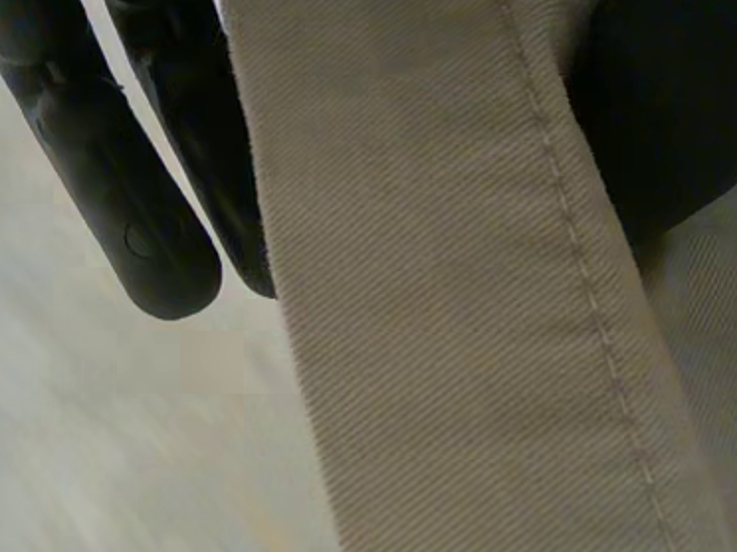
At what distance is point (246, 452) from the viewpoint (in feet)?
1.899

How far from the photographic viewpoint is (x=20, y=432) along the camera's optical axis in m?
0.636

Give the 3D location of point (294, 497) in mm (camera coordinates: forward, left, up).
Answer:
(555, 53, -160)

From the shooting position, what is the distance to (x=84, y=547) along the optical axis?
0.576 metres

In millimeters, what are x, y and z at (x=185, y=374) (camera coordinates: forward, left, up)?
(620, 146, -80)

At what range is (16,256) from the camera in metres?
0.716

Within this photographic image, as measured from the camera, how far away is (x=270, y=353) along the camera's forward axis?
611 mm

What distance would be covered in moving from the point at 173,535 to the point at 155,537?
14mm

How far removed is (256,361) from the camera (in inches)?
24.04

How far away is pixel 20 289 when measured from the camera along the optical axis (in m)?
0.699

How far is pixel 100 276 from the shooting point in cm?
68.5

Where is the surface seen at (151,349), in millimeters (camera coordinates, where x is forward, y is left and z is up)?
(638, 178, -61)

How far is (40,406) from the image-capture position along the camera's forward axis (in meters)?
0.641
